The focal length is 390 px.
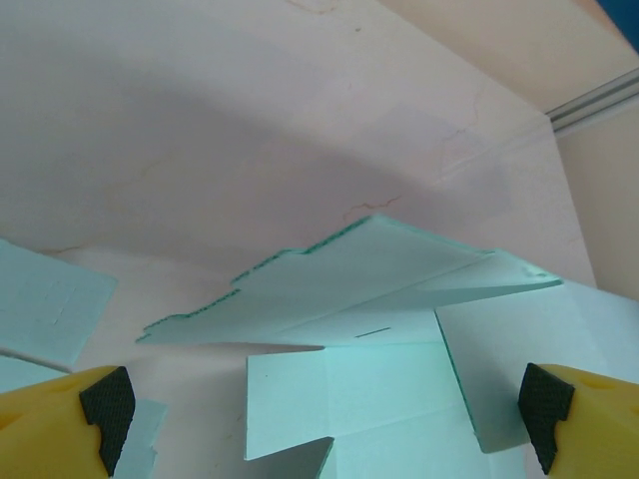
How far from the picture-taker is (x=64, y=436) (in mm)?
71

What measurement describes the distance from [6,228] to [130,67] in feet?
0.342

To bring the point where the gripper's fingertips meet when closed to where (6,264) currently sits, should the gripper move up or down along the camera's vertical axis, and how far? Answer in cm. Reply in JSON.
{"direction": "up", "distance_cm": 2.5}

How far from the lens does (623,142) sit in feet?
1.990

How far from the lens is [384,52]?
37.0 centimetres

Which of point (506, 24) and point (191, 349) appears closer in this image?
point (191, 349)

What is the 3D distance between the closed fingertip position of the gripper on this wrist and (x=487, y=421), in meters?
0.043

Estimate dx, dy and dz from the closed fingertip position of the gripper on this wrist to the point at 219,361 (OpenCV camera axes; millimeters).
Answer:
(-52, 26, 101)

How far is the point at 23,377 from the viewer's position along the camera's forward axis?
5.75 inches

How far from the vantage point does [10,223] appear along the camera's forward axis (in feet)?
0.515

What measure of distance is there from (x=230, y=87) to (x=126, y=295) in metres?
0.142

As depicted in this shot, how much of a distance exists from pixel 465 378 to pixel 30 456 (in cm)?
9.7

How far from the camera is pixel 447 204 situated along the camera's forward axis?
1.200 feet

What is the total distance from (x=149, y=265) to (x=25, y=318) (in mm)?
52

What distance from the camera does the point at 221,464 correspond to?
0.181m

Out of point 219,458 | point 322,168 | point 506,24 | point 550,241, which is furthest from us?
point 550,241

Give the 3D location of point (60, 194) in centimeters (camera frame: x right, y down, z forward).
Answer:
(-11.4, -2.0, 17.1)

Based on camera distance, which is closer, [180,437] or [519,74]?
[180,437]

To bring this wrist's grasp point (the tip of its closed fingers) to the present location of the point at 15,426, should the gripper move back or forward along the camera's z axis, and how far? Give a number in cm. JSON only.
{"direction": "back", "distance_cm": 2.9}

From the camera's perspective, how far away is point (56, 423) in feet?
0.227

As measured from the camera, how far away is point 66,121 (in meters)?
0.181

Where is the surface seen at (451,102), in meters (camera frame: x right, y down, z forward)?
(0.144, -0.150, 0.429)

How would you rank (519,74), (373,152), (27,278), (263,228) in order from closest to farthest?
1. (27,278)
2. (263,228)
3. (373,152)
4. (519,74)

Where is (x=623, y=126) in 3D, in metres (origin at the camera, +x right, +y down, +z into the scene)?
(0.475, -0.176, 0.608)

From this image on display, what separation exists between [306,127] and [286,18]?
0.092 m

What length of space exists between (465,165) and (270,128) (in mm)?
240
